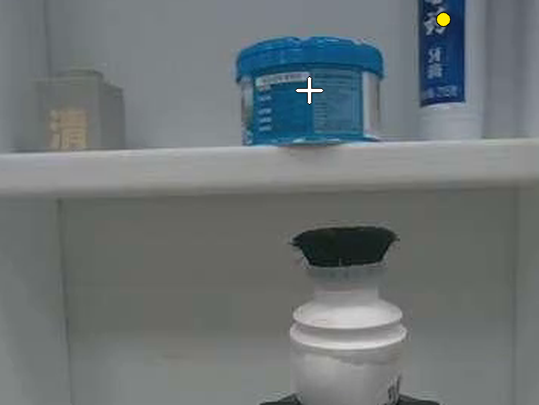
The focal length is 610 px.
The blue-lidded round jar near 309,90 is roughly 0.058 m across.
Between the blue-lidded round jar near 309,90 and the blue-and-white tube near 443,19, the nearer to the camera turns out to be the blue-lidded round jar.
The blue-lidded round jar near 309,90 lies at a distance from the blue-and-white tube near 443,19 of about 0.103 m.
